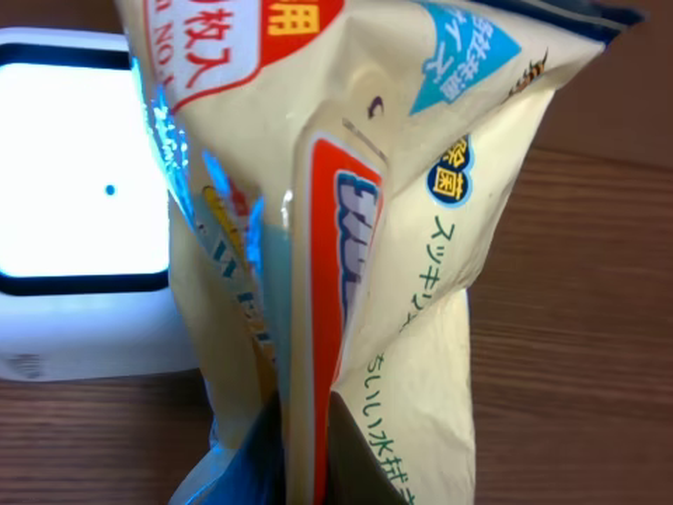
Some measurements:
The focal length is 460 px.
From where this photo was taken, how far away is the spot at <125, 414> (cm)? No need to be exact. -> 19cm.
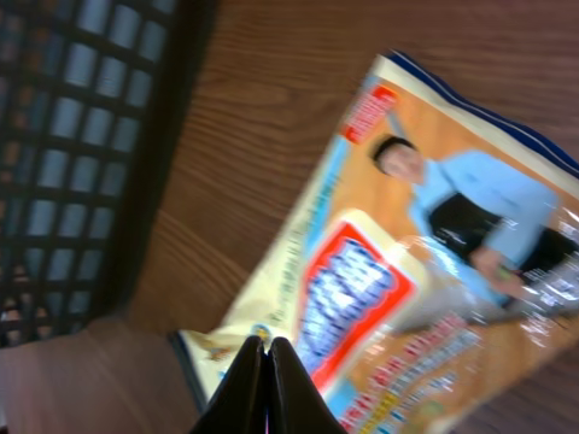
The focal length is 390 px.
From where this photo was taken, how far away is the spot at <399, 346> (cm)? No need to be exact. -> 15cm.
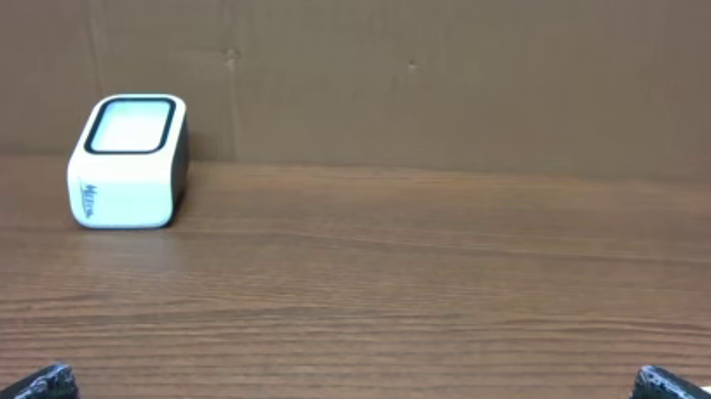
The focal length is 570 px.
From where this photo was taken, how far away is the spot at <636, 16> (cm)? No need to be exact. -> 55cm.
